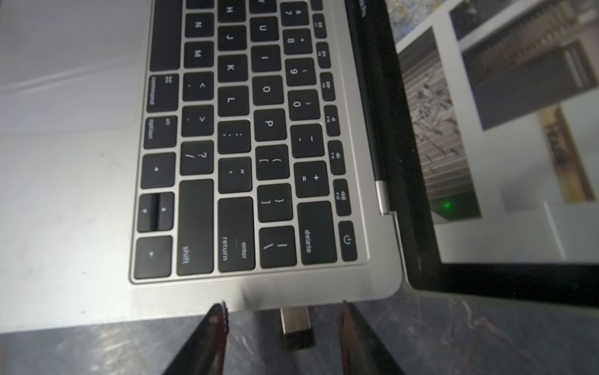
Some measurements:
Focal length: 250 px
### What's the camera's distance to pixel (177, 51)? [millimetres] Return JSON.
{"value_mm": 131}

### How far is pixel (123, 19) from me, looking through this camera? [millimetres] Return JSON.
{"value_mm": 133}

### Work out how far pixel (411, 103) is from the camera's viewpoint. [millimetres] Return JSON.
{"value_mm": 117}

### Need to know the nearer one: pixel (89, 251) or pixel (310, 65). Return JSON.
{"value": "pixel (89, 251)"}

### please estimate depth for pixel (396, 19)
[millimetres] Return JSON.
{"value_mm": 124}

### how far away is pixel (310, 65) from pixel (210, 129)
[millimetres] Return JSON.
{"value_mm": 63}

